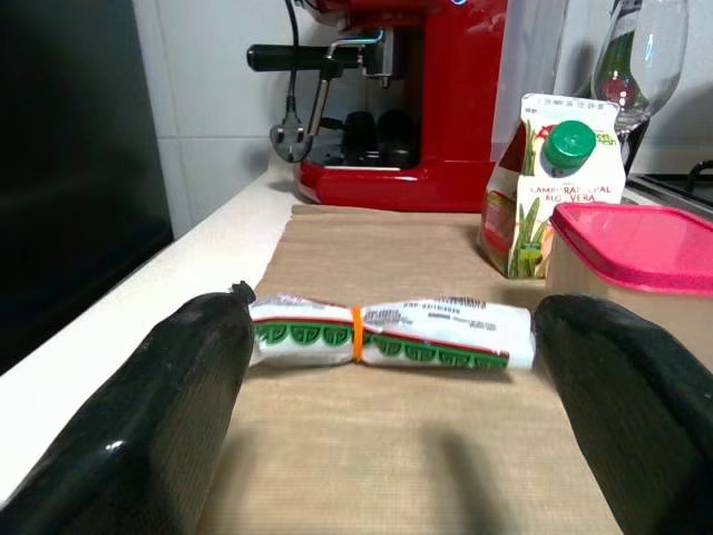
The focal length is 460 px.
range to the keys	Not found
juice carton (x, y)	column 538, row 185
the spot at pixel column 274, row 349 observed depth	17.4 cm
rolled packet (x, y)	column 383, row 333
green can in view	No
